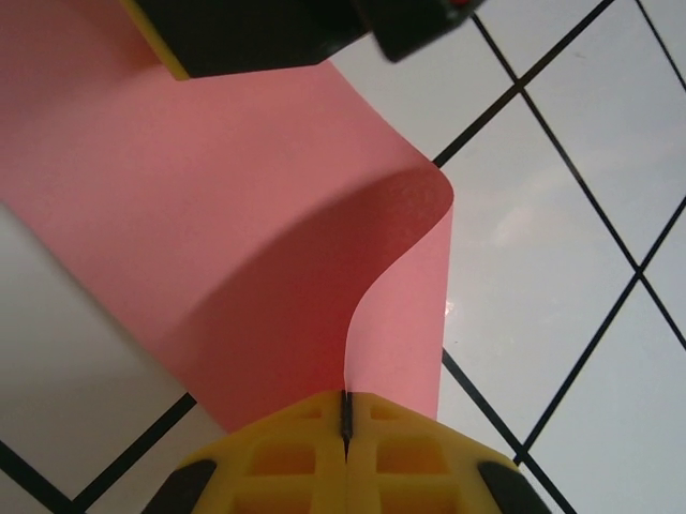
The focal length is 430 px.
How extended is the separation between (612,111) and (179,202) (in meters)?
0.190

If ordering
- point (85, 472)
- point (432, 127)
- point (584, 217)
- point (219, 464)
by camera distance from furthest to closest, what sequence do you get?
point (584, 217), point (432, 127), point (85, 472), point (219, 464)

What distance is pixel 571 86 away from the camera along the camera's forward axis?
7.12 inches

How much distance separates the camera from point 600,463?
0.551 ft

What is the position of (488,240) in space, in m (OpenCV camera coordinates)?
(0.054, -0.007, 0.155)

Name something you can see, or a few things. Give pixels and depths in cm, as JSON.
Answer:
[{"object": "pink sheet", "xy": [258, 237], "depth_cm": 11.9}]

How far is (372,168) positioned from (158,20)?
69 mm

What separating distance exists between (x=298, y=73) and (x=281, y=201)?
42mm

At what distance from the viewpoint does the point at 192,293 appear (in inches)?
4.43

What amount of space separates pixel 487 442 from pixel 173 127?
5.63 inches

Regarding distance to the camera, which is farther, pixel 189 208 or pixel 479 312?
pixel 479 312

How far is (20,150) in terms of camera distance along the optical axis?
101 millimetres

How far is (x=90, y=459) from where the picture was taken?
10.1cm

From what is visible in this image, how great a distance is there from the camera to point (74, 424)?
10.0 cm

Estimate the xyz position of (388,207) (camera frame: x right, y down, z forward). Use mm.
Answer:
(14, -15, 125)

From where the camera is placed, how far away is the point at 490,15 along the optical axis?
165 mm

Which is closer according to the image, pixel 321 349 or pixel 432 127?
pixel 321 349

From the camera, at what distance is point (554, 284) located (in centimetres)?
16.7
